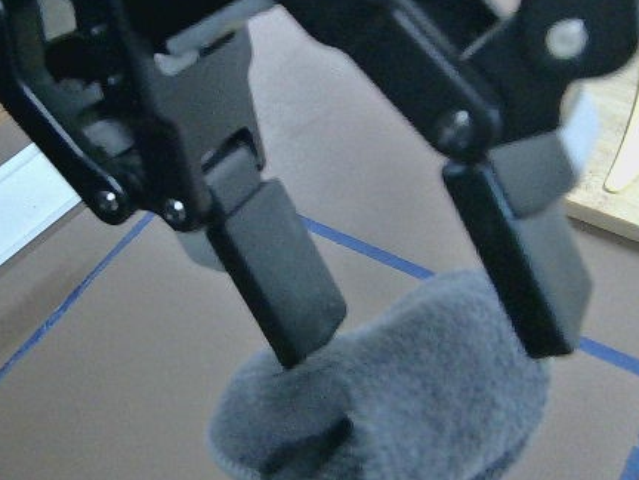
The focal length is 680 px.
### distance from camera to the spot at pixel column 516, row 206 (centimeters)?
12.5

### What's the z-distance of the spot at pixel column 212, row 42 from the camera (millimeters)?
150

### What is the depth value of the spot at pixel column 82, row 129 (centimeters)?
15.7

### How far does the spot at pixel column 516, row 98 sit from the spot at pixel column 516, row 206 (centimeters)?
2.2

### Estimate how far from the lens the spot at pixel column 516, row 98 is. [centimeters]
11.1

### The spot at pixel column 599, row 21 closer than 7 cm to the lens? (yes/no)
No

